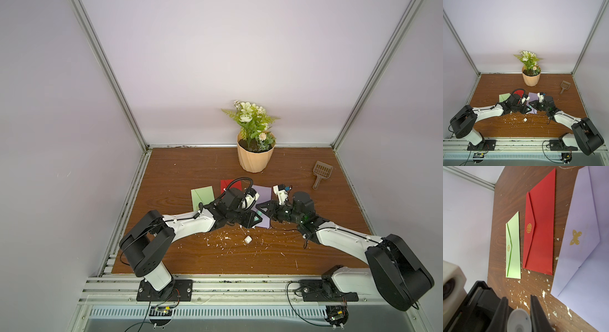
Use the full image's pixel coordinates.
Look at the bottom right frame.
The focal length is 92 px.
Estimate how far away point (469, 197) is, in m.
0.664
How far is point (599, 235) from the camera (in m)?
0.141
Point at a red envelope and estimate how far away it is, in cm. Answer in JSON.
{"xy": [541, 230], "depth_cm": 25.4}
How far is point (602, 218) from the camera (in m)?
0.141
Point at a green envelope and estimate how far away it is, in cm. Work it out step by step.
Position in the image: (513, 252)
Endpoints: (512, 217), (513, 278)
Size in the image = √((513 − 512)² + (278 − 217)²) = 61 px
Real size ≈ 25.0 cm
Depth = focal length × real size ÷ size in the image = 92 × 25.0 ÷ 61 = 37.7 cm
